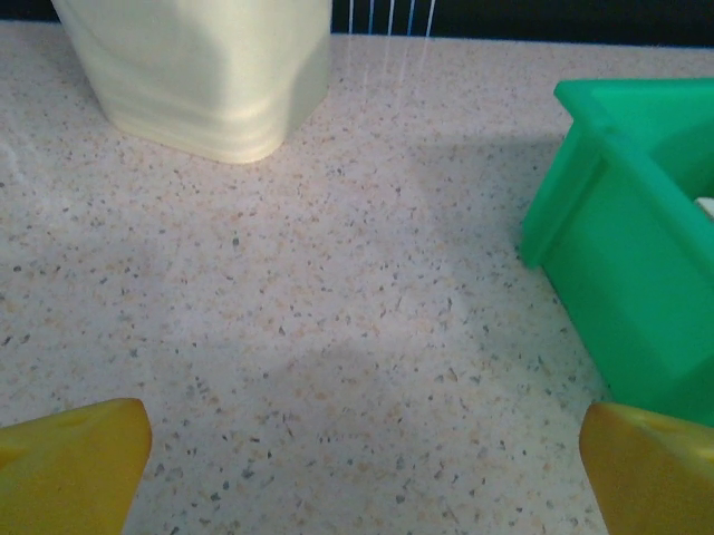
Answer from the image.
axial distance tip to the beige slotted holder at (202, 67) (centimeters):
17
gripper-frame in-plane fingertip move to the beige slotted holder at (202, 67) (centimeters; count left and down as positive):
(+8, -6)
